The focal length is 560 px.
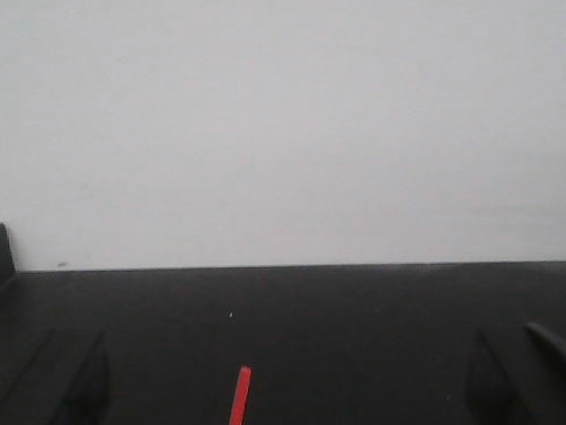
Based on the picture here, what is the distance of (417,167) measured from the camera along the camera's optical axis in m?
0.693

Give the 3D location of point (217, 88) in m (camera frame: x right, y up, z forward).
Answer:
(-0.077, 0.145, 0.654)

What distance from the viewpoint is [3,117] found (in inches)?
25.86

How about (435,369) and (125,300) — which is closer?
(435,369)

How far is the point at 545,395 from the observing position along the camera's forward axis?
8.7 cm

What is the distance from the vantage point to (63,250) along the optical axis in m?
0.714

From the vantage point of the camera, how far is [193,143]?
0.674 meters

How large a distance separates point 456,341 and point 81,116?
485 mm

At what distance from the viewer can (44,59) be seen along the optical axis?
25.12 inches

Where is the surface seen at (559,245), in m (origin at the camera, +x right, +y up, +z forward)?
(0.366, -0.043, 0.737)

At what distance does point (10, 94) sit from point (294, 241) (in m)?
0.378

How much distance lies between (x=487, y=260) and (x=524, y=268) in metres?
0.046

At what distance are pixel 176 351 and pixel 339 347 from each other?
0.159 m

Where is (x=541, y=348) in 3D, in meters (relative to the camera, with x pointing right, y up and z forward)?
(0.045, -0.024, 0.097)

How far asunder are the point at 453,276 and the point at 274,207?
23.9 centimetres

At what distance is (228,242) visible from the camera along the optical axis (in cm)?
71.9

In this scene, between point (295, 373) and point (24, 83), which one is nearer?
point (295, 373)

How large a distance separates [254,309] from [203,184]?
174 millimetres

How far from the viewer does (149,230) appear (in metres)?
0.709

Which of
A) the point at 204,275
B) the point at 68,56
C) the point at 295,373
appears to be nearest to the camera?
the point at 295,373

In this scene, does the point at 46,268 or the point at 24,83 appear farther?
the point at 46,268

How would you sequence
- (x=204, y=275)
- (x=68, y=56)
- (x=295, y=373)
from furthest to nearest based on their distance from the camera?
(x=204, y=275), (x=68, y=56), (x=295, y=373)

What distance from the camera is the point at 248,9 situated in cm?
62.9
